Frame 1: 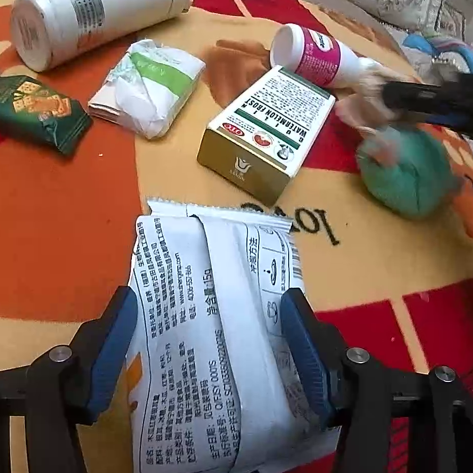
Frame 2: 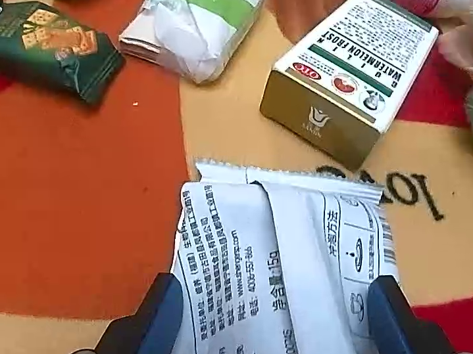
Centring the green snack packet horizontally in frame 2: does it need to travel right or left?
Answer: Right.
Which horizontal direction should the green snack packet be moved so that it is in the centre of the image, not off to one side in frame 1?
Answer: Right.
